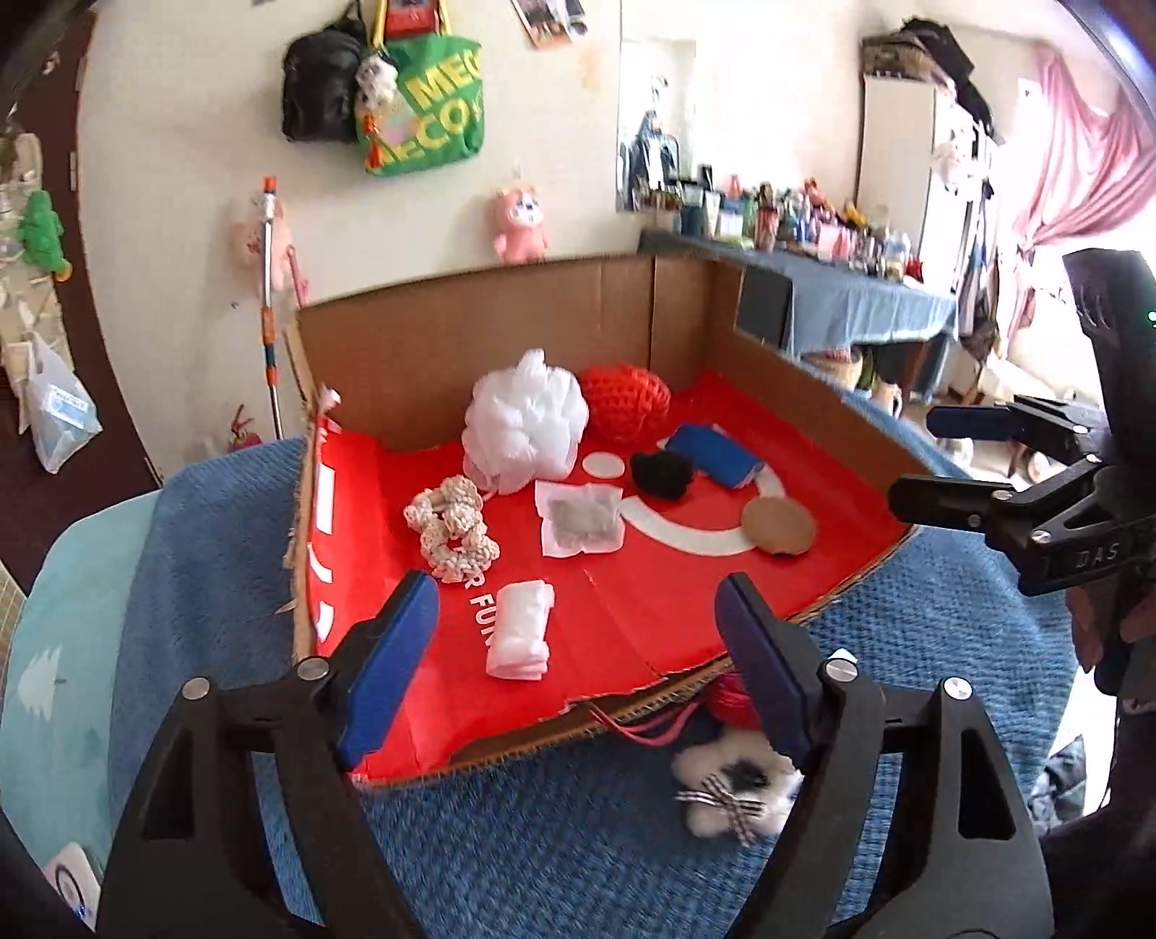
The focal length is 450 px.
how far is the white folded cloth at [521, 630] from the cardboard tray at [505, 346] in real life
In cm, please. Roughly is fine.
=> 22 cm
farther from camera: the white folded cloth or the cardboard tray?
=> the cardboard tray
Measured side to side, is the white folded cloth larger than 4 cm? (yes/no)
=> no
